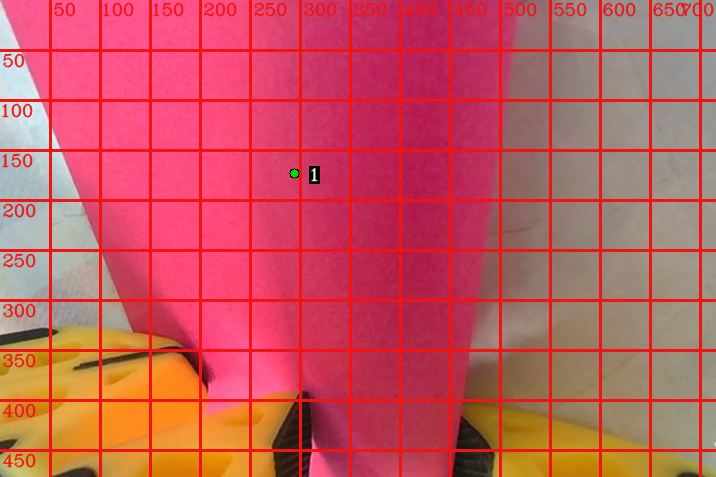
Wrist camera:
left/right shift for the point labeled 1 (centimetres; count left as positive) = 1.3
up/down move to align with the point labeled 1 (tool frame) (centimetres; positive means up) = 4.8
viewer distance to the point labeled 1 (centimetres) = 6.9
